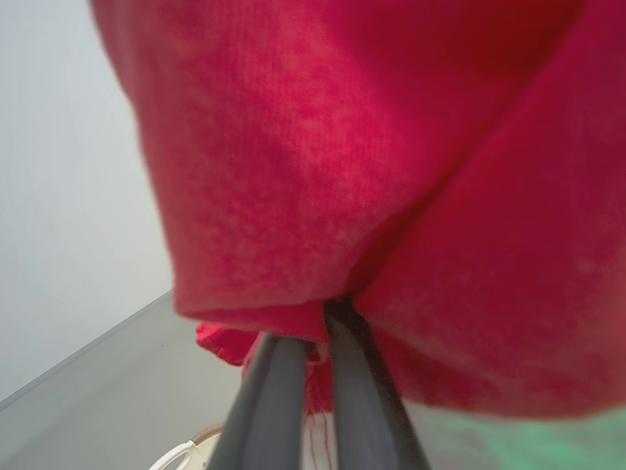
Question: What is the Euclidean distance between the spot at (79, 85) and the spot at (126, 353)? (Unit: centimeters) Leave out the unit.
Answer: 57.5

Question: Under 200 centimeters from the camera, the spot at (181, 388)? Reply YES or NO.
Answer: YES

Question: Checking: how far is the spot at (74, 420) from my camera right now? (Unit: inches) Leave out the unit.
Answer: 23.4

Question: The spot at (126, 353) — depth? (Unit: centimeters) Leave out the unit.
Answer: 73.5

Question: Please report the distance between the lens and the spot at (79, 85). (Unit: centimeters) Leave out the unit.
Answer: 50.9

